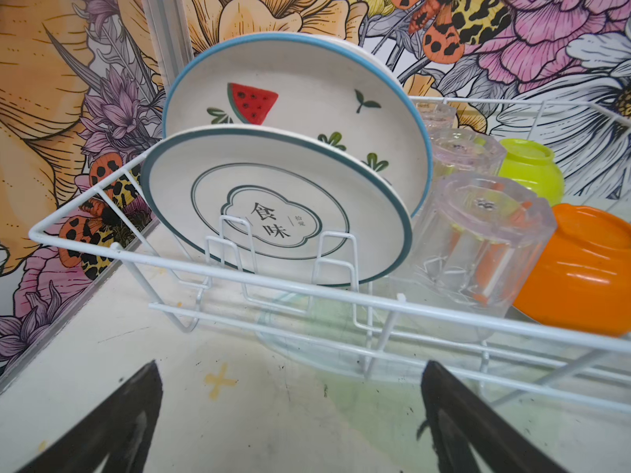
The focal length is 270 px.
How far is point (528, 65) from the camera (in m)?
0.329
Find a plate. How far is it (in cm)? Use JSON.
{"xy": [261, 174], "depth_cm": 15.9}
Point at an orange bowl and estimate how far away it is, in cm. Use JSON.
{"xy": [592, 283], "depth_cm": 18.4}
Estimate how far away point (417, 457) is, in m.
0.162
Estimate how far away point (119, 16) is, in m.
0.319
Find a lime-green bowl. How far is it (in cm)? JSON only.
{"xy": [529, 166], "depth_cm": 28.1}
